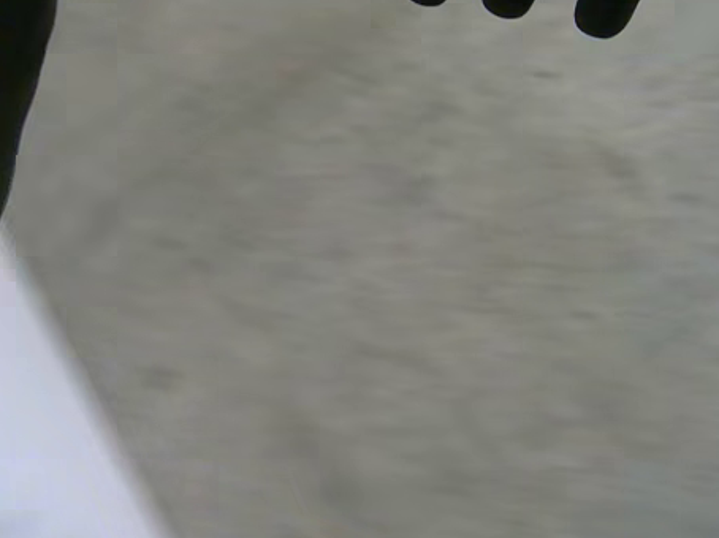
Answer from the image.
**Question:** What's the range from the camera to the surface at column 357, row 73?
**Answer:** 26.4 in.

**Question:** Which one is closer up, the surface at column 98, row 272 or the surface at column 94, row 475?
**Answer:** The surface at column 94, row 475.

**Question:** distance the surface at column 499, row 40 and the surface at column 357, row 73
**Answer:** 6.2 in.

**Question:** Let me know the depth of the surface at column 669, row 491.
**Answer:** 22.7 in.

**Question:** please estimate depth for the surface at column 499, row 40
**Answer:** 26.2 in.

**Question:** Looking at this photo, what's the depth of the surface at column 300, row 75?
**Answer:** 26.5 in.

**Question:** In this picture, how far from the camera is the surface at column 165, row 486?
**Answer:** 23.7 in.

